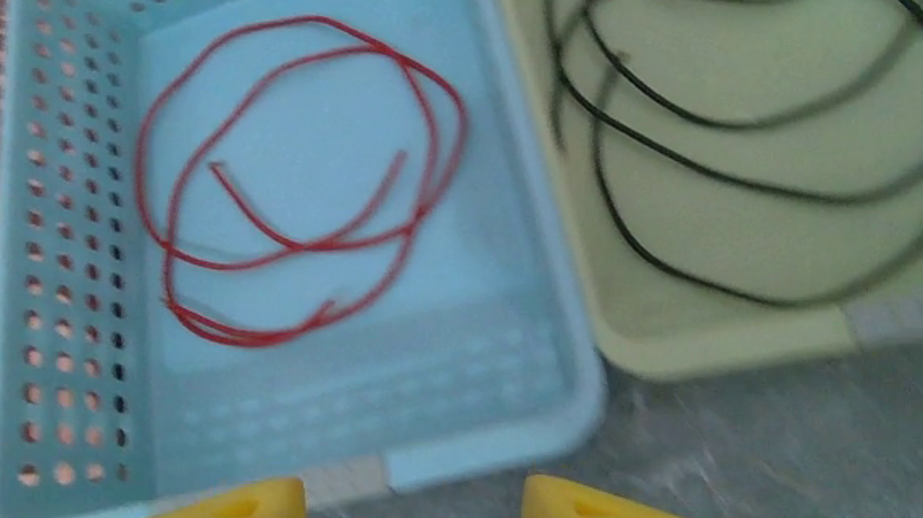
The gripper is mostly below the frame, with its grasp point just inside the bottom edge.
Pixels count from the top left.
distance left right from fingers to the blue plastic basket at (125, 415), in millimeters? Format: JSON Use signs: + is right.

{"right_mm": -129}

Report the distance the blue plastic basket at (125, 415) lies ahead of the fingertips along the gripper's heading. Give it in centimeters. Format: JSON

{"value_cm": 15.5}

